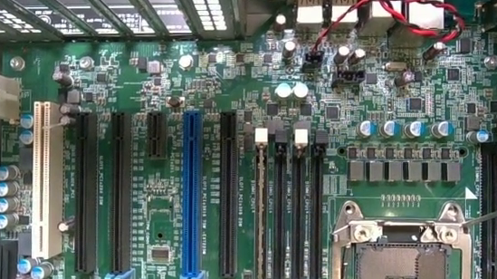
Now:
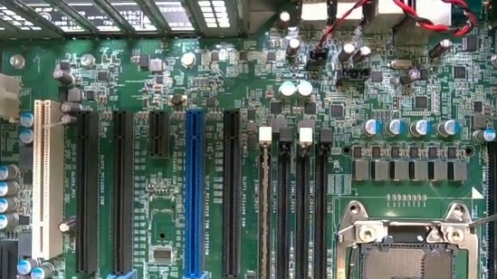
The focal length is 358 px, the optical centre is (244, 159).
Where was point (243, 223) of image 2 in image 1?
[240, 223]
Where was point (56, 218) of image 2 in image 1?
[55, 218]
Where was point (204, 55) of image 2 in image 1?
[201, 57]
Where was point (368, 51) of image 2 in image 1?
[363, 53]
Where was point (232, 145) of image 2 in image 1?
[228, 146]
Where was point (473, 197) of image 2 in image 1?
[467, 197]
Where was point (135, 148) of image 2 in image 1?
[133, 149]
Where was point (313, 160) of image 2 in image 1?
[309, 161]
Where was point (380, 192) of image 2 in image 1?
[375, 192]
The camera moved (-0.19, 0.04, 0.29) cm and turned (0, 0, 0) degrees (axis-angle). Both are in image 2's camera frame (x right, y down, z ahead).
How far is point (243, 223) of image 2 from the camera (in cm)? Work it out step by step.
Match in image 1: (240, 223)
Lens distortion: small
With the camera's turn undone = (240, 223) rotated by (0, 0, 0) degrees = (240, 223)
Disparity in x = 240 - 243 = -3 px, too small to triangulate
Depth: about 19.9 cm
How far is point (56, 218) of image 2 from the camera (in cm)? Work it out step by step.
Match in image 1: (55, 218)
Lens distortion: small
With the camera's turn undone = (55, 218) rotated by (0, 0, 0) degrees = (55, 218)
Disparity in x = 55 - 56 = -1 px, too small to triangulate
Depth: about 19.6 cm
